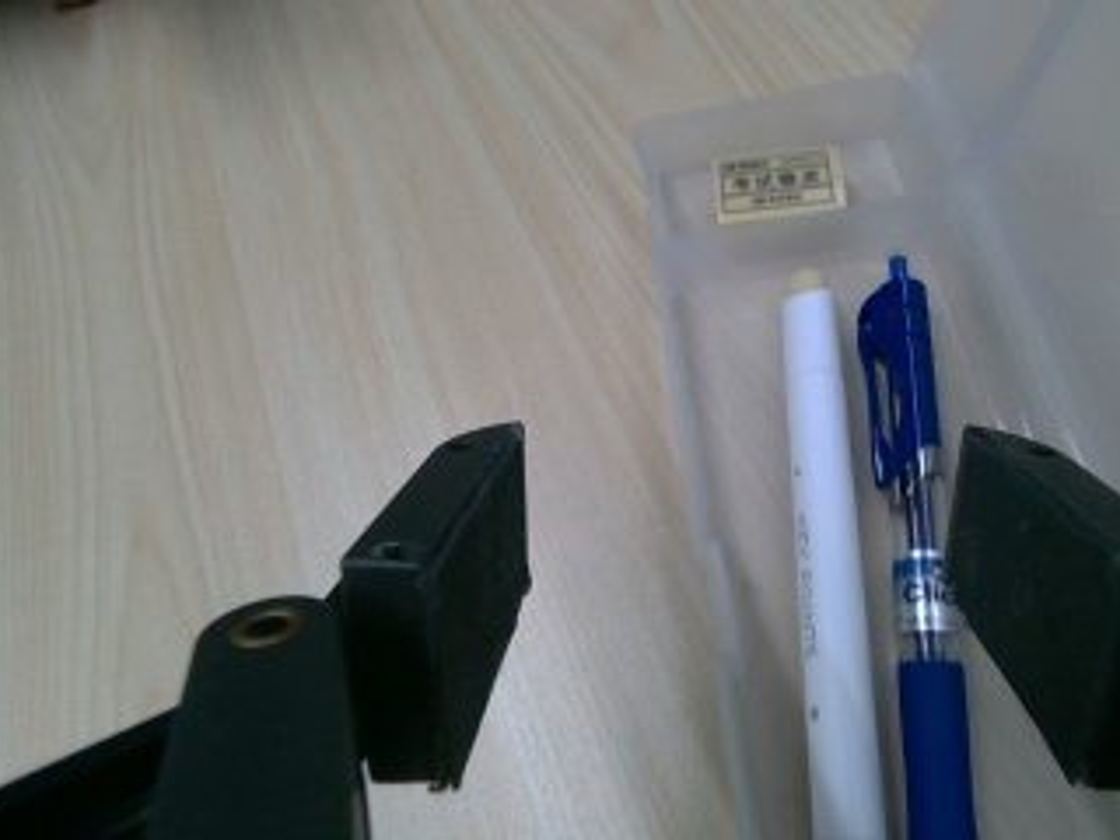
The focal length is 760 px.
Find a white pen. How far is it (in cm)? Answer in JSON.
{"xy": [820, 456], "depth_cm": 15.9}
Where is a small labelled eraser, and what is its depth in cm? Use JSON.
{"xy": [771, 180], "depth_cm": 19.3}
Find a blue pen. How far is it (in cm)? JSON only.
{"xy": [908, 435], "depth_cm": 15.9}
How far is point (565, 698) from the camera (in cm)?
15.5
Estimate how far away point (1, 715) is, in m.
0.170
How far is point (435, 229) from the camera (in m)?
0.219
